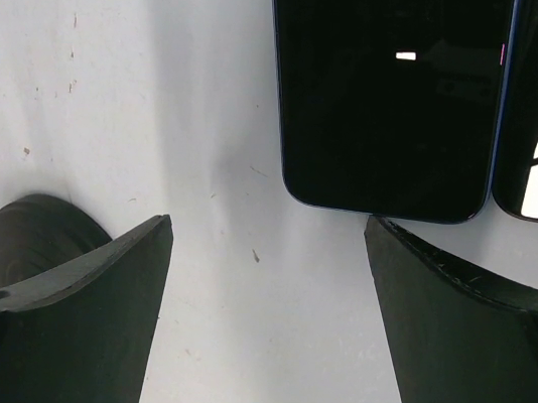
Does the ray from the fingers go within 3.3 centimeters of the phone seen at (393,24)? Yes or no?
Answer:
No
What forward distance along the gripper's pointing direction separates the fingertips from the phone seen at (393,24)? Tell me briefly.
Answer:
Approximately 3 centimeters.
